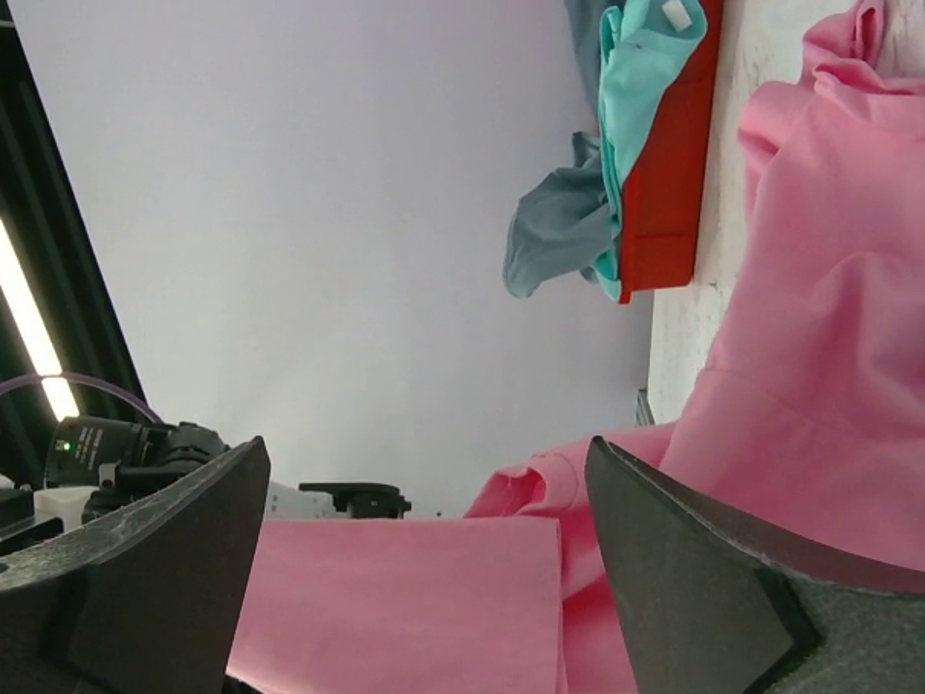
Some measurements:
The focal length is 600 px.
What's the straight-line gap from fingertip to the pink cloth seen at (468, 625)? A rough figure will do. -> 0.14 m
